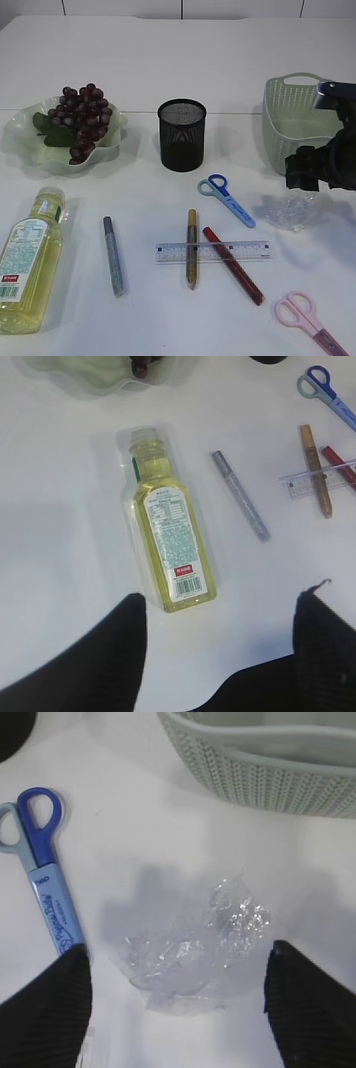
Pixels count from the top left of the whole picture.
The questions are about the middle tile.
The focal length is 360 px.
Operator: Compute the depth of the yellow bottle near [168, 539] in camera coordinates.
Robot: 37.4 cm
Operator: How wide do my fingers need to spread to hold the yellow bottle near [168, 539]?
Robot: 5.9 cm
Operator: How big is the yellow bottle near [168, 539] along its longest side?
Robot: 20.1 cm
